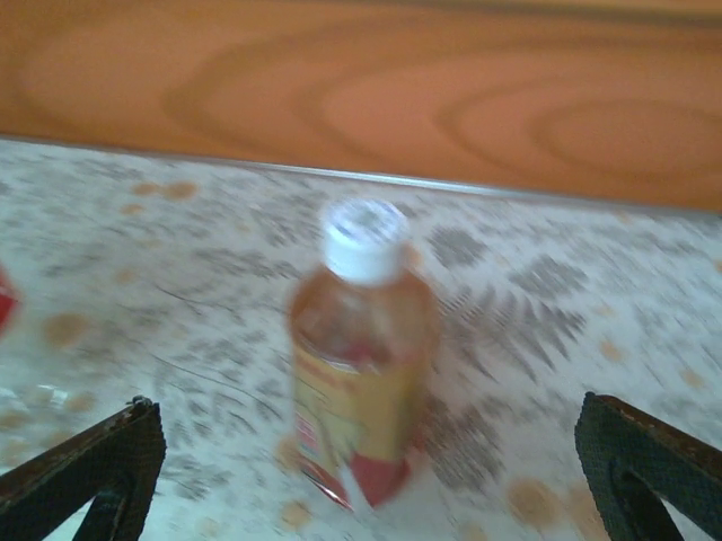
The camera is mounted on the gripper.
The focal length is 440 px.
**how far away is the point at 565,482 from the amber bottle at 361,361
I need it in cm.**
~18.9 cm

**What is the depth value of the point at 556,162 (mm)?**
~503 mm

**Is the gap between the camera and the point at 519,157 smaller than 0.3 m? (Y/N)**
N

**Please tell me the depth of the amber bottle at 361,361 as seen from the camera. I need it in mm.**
~166 mm

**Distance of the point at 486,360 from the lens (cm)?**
~33.4 cm

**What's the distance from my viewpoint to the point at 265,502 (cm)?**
~25.7 cm

